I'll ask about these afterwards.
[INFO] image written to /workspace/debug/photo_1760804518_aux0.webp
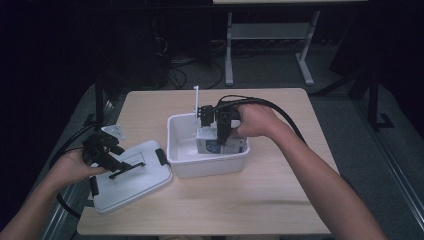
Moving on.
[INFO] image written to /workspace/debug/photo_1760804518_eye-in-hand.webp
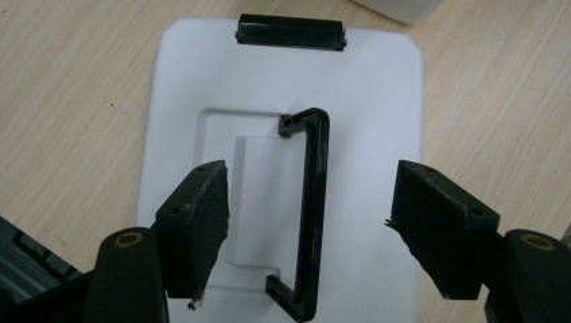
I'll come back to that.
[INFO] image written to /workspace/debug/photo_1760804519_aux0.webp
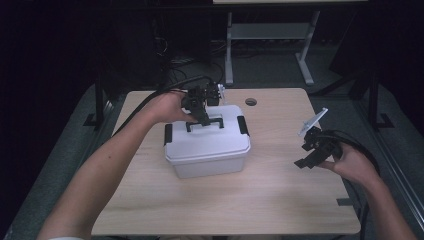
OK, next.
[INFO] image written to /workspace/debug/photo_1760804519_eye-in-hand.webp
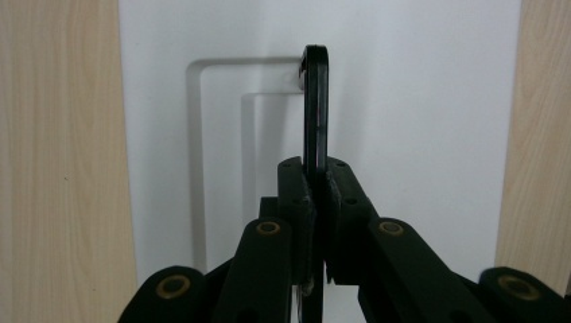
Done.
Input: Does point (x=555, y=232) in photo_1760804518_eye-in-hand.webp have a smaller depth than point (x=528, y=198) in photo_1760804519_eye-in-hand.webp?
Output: Yes
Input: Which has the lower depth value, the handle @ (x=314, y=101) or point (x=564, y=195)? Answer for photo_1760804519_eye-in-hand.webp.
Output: handle @ (x=314, y=101)
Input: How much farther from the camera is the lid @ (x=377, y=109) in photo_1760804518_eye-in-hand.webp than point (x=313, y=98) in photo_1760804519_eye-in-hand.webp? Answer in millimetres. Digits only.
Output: 92
